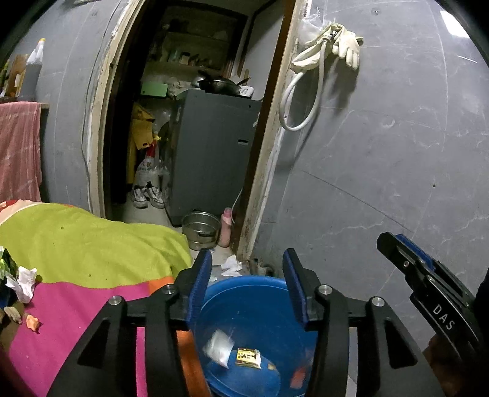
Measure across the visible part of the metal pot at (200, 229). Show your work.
Real size ≈ 20.8 cm
Edges: (181, 228), (219, 233)
Size in the image = √((219 - 181)² + (233 - 228)²) = 38 px
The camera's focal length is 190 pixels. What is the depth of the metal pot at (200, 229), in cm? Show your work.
Distance from the camera = focal length · real size / size in the image = 190 · 20.8 / 38 = 104.0 cm
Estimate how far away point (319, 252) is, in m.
0.679
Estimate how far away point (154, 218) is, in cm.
119.0
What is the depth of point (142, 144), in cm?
131.3
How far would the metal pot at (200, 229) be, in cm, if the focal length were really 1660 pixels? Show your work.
Distance from the camera = focal length · real size / size in the image = 1660 · 20.8 / 38 = 908.6 cm
